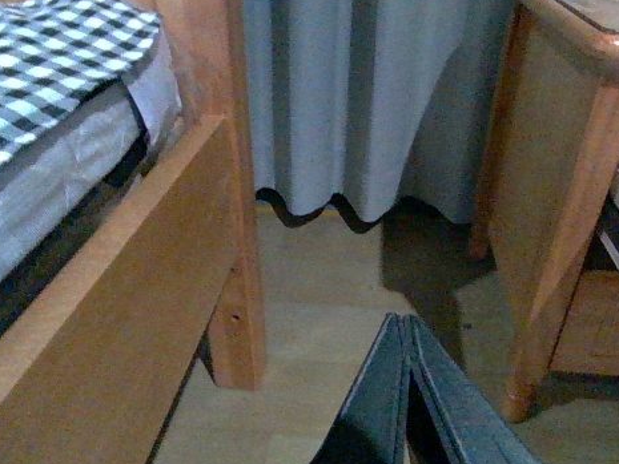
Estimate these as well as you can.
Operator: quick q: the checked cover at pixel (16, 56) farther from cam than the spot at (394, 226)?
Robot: No.
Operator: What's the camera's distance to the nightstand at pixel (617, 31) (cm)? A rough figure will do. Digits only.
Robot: 39
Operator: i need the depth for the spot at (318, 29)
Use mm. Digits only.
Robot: 821
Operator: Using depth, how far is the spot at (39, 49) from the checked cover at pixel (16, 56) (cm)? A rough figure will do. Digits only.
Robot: 2
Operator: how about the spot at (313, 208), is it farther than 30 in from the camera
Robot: Yes.
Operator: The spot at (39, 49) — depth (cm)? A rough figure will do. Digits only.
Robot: 35
